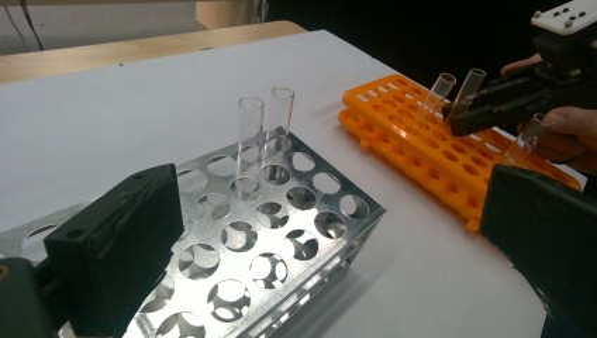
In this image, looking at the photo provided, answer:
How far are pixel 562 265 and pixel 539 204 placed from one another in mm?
14

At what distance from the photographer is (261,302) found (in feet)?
0.45

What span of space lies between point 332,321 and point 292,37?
49.4 cm

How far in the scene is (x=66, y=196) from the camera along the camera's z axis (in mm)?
236

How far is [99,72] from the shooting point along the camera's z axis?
360 millimetres

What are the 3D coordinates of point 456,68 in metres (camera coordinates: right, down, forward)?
(0.534, -0.340, 1.023)

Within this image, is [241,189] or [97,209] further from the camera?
[241,189]

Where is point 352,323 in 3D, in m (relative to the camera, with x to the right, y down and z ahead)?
(0.038, 0.108, 0.213)

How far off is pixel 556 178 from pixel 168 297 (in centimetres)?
38.6

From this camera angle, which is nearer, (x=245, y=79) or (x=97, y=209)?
(x=97, y=209)

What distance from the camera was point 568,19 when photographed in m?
0.27

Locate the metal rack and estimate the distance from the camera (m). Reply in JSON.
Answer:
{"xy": [282, 211], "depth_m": 0.176}

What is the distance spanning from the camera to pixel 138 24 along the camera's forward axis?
1930mm

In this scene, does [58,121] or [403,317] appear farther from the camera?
[58,121]

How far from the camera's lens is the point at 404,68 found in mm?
1161

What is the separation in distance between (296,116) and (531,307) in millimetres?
297

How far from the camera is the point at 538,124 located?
10.16 inches

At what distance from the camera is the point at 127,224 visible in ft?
0.21
